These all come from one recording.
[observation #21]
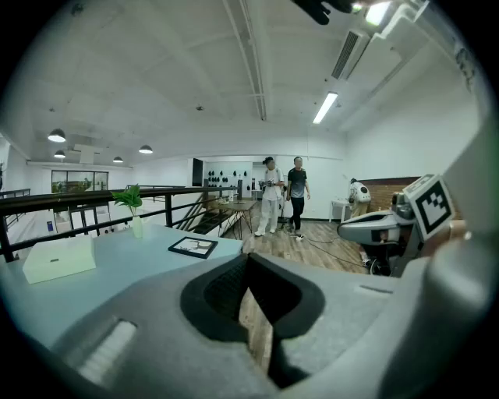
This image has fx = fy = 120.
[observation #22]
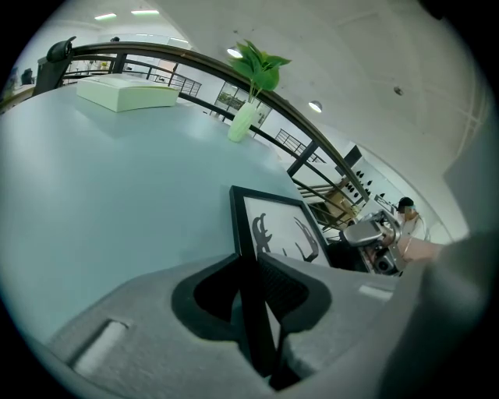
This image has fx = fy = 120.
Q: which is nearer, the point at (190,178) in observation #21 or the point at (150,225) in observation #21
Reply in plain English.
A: Between the point at (190,178) in observation #21 and the point at (150,225) in observation #21, the one that comes first in depth is the point at (150,225) in observation #21.
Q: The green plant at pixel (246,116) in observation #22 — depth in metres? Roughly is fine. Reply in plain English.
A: The distance from the camera to the green plant at pixel (246,116) in observation #22 is 0.3 m.
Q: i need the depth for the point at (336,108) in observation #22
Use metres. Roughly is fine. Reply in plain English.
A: Seen from the camera, the point at (336,108) in observation #22 lies at a depth of 3.1 m.
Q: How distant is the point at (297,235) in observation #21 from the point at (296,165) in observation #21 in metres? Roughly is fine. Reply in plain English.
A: A string stretched from the point at (296,165) in observation #21 to the point at (297,235) in observation #21 would measure 1.6 m.
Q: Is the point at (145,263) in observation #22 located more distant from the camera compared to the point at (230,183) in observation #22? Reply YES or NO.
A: NO
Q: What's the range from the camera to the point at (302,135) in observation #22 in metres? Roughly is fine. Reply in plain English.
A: The camera sees the point at (302,135) in observation #22 at a depth of 4.9 m.
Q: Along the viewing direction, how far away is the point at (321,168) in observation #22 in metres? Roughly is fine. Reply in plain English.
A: The estimated depth of the point at (321,168) in observation #22 from the camera is 2.7 m.
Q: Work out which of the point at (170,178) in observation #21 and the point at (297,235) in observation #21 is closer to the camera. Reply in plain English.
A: From the camera's viewpoint, the closer of the point at (170,178) in observation #21 and the point at (297,235) in observation #21 is the point at (297,235) in observation #21.
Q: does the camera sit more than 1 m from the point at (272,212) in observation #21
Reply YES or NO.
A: YES
